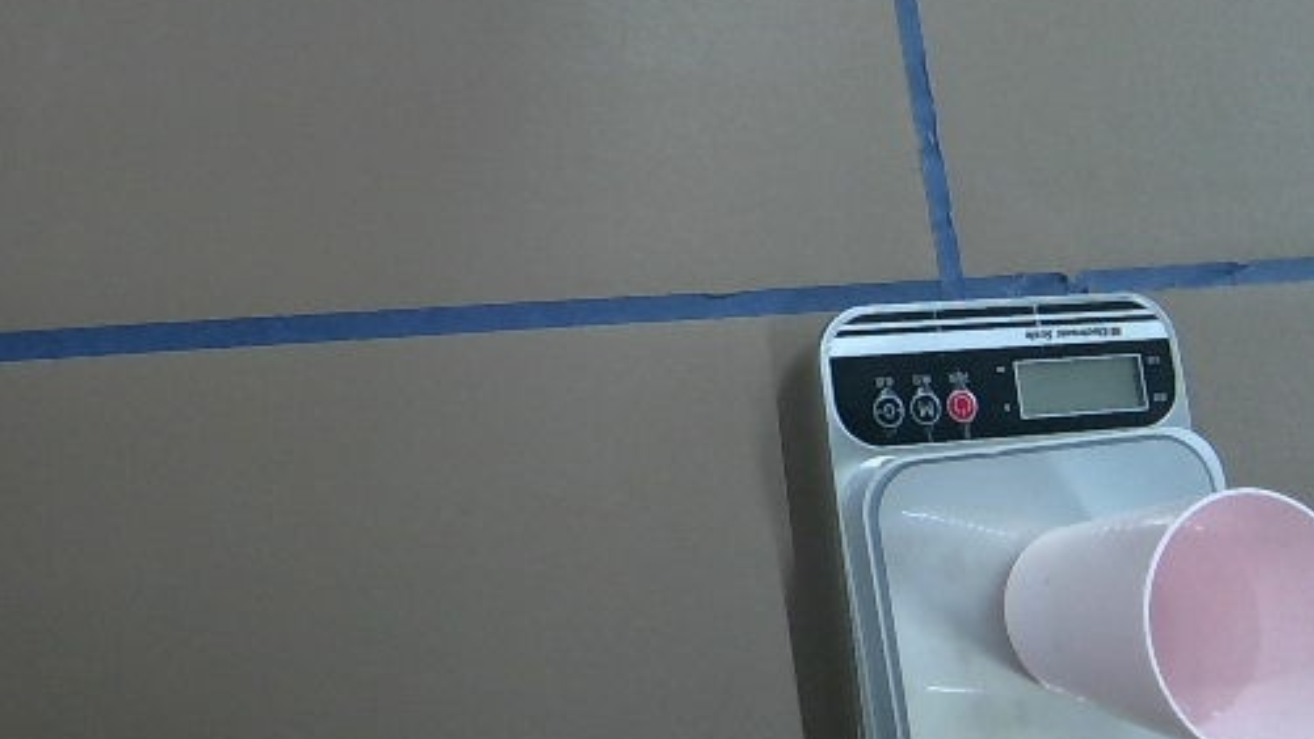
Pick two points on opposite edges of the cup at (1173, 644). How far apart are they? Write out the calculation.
Physical size ≈ 6.3 cm
Opposite edges: (1173, 507), (1173, 735)
Size in the image = 735 - 507 = 228 px
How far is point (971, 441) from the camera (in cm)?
44.4
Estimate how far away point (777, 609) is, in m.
0.439
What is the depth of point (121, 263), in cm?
41.4
